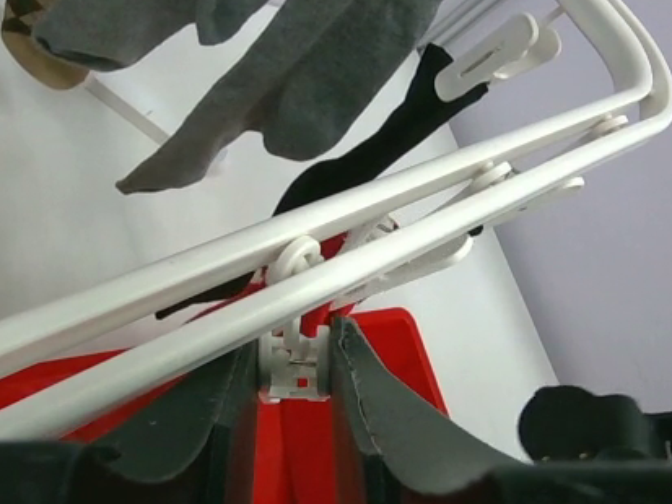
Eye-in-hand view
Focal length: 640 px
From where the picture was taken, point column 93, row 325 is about 10.9 cm away.
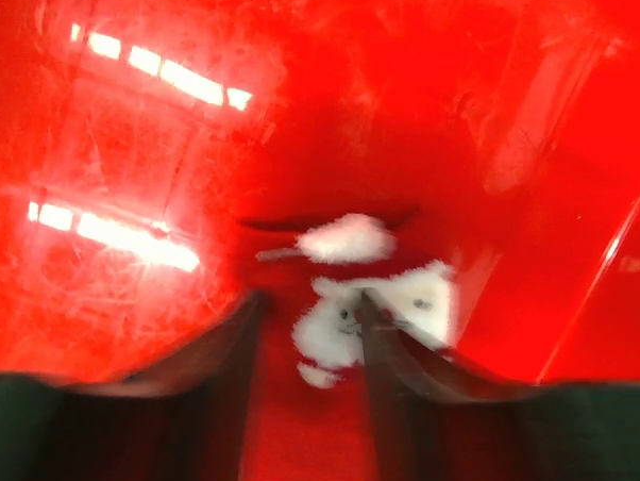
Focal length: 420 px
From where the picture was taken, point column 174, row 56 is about 13.1 cm away.
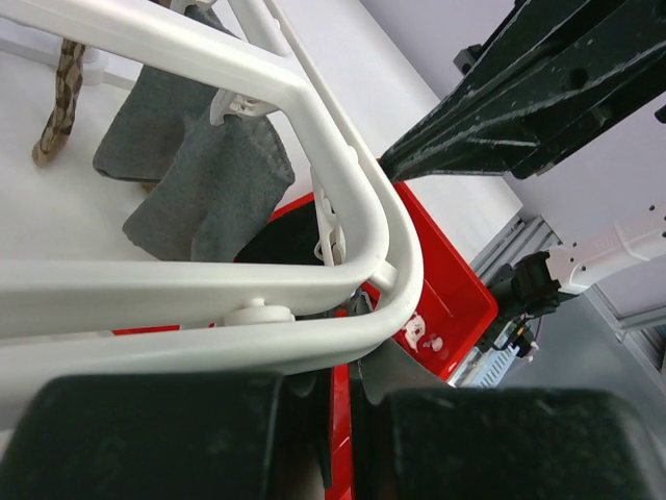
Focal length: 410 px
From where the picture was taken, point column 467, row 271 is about 60.7 cm away.
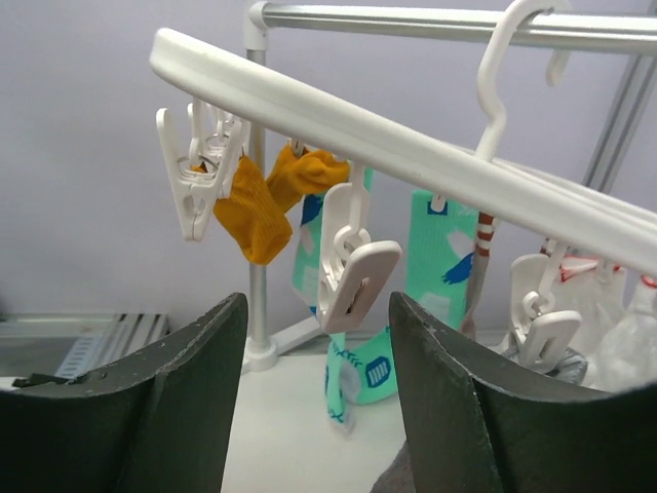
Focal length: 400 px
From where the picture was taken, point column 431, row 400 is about 9.2 cm away.
